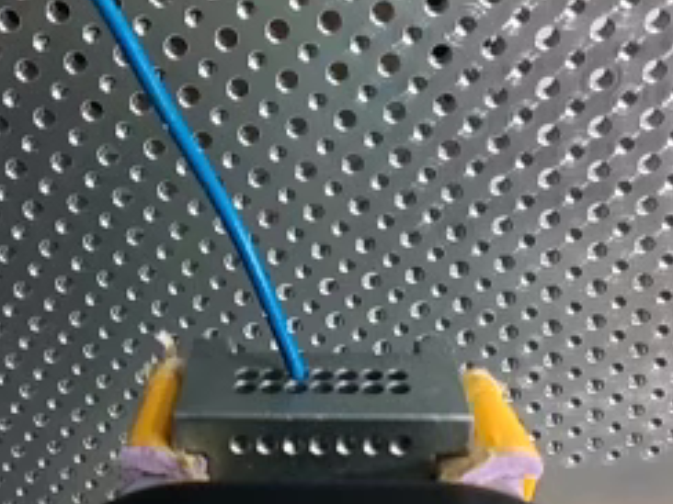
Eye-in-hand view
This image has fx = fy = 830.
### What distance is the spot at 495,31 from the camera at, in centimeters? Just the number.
31.8

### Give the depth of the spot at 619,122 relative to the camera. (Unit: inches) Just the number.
13.4

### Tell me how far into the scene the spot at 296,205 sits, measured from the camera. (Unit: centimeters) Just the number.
35.8

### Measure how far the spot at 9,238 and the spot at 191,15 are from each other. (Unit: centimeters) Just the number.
13.3

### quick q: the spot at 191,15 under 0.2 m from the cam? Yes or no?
No

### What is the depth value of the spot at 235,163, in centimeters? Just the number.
35.0

